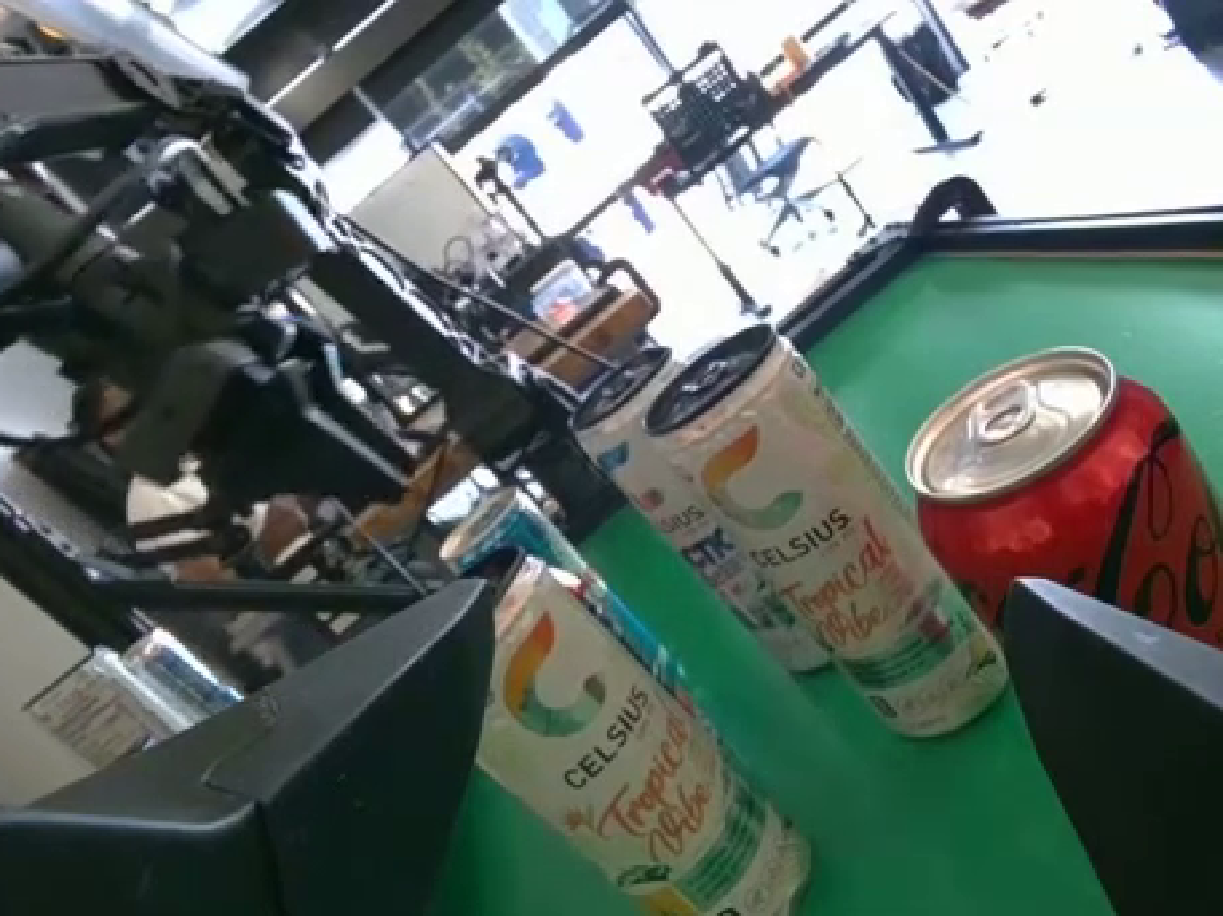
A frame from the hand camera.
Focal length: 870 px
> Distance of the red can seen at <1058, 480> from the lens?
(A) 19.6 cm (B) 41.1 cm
(A) 19.6 cm
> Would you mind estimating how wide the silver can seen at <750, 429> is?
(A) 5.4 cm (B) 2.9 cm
(A) 5.4 cm
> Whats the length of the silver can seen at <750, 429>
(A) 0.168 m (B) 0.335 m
(A) 0.168 m
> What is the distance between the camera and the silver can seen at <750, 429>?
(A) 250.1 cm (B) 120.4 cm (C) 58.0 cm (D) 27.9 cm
(D) 27.9 cm
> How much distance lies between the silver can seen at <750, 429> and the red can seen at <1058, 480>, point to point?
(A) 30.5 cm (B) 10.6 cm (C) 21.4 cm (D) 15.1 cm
(B) 10.6 cm
